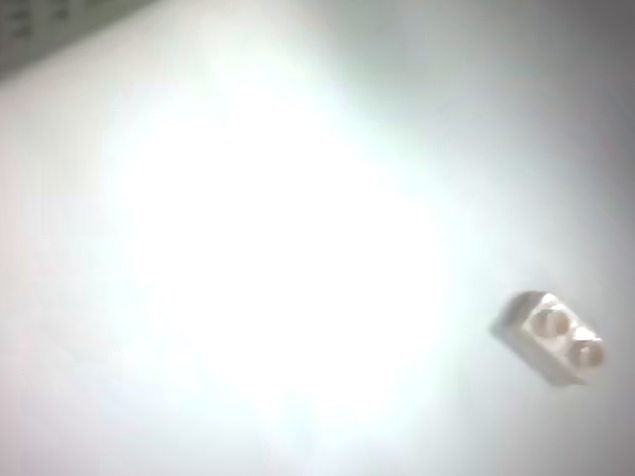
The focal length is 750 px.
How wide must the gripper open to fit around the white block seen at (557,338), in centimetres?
approximately 2.4 cm
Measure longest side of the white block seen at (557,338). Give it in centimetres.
approximately 3.8 cm
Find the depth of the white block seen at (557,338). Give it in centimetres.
approximately 25.9 cm
